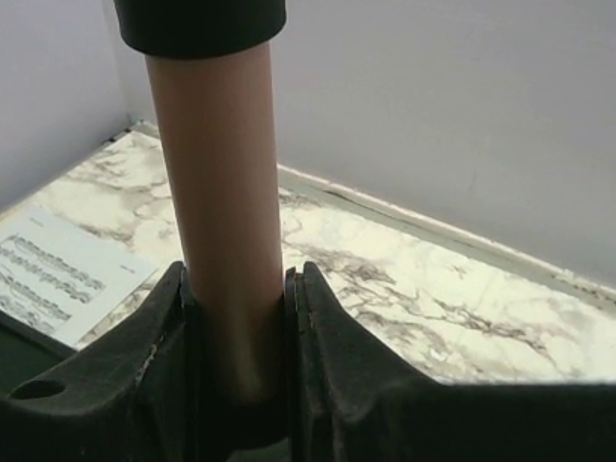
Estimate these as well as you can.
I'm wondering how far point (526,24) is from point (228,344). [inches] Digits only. 17.7
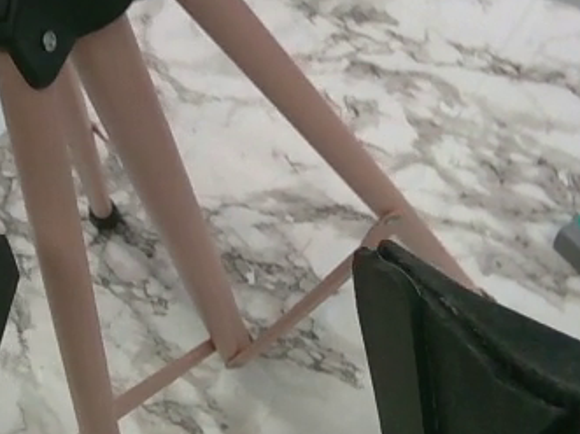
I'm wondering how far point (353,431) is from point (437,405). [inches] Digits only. 11.3
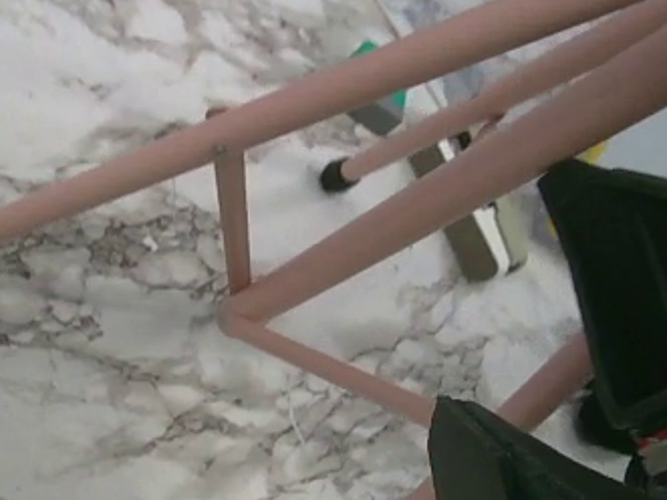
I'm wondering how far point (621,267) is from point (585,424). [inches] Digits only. 14.1
